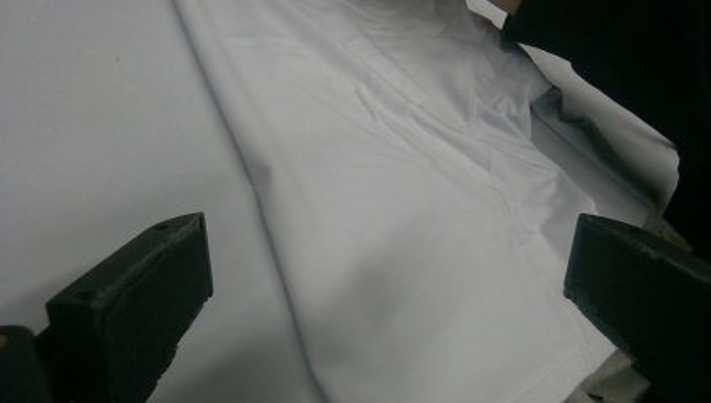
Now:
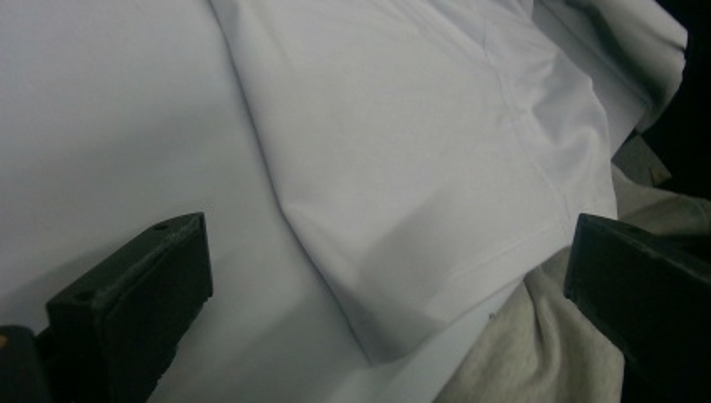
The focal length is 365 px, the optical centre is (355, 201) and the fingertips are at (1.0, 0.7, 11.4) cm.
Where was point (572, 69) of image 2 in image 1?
[574, 188]
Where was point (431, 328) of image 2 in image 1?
out of view
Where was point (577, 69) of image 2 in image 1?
[578, 188]
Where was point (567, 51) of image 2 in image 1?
[567, 168]
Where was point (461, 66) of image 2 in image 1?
[471, 193]
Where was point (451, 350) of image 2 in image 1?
out of view
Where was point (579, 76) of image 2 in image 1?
[581, 195]
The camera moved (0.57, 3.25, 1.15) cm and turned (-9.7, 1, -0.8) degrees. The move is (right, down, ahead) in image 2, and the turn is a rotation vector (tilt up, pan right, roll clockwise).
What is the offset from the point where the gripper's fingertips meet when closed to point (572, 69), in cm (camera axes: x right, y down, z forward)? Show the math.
Same point in image 1: (574, 188)
Lens distortion: small
With the camera's turn undone = (574, 188) rotated by (9.7, -1, 0.8) degrees = (570, 129)
Disparity in y = 129 - 69 = 60 px
Pixels from centre = 129 - 201 = -72 px
Depth = (focal length * move down - pixels from centre * move ahead) / disparity = (365 * 3.25 - (-72) * 1.15) / 60 = (1186.25 - (-82.8)) / 60 = 1269.05 / 60 = 21.2 cm
Right of the camera = (x - centre x) * depth / focal length = (572 - 355) * 21.2 / 365 = 12.6 cm
Down from the camera = (y - centre y) * depth / focal length = (69 - 201) * 21.2 / 365 = -7.7 cm
From the fingertips = (right, down, depth) - fingertips = (12.6, -7.7, 21.2) - (1.0, 0.7, 11.4) = (11.6, -8.4, 9.8) cm
If I closed now, would that point be between the fingertips? no
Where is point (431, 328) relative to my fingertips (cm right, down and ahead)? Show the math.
Same point in image 1: out of view, so can't triangulate
Depth: about 12.7 cm
Right of the camera = (x - centre x) * depth / focal length = (431 - 355) * 12.7 / 365 = 2.6 cm
Down from the camera = (y - centre y) * depth / focal length = (328 - 201) * 12.7 / 365 = 4.4 cm
From the fingertips = (right, down, depth) - fingertips = (2.6, 4.4, 12.7) - (1.0, 0.7, 11.4) = (1.6, 3.7, 1.3) cm
If I closed now, would that point be between the fingertips? no
